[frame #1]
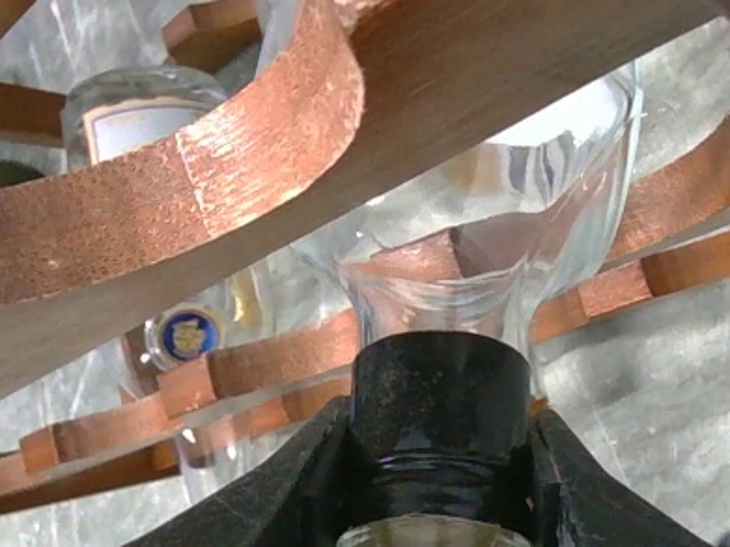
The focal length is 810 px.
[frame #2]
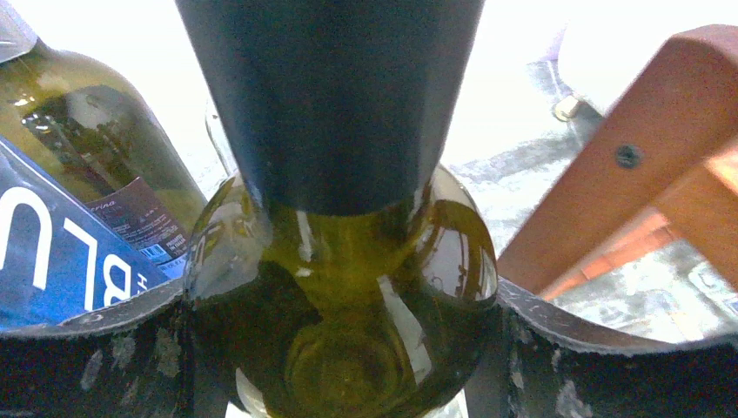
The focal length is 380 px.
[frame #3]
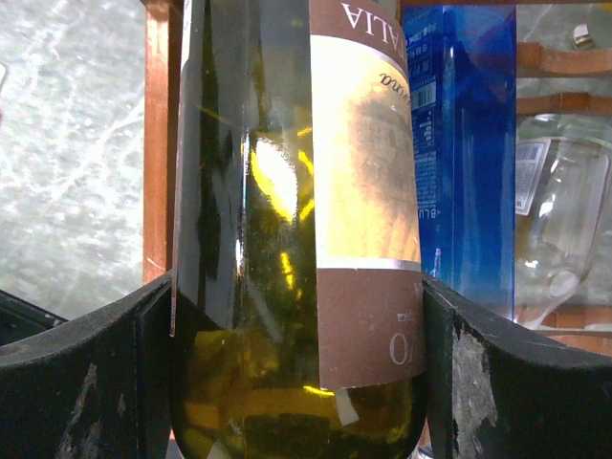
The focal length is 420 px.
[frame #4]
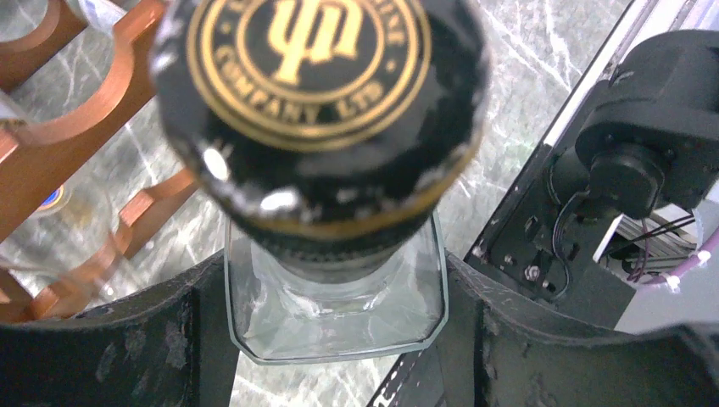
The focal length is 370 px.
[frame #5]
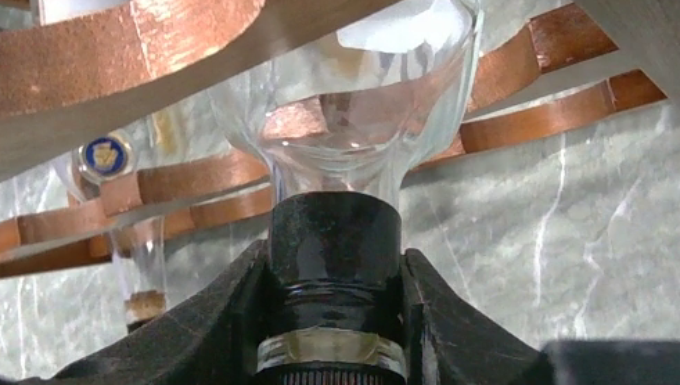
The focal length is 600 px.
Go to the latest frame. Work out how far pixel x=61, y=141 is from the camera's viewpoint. The depth is 13.5 centimeters.
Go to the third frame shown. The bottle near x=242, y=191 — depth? Roughly 10.7 centimeters.
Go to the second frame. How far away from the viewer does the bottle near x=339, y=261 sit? 7.8 centimeters.
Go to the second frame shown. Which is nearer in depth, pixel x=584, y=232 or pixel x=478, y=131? The closer one is pixel x=584, y=232.
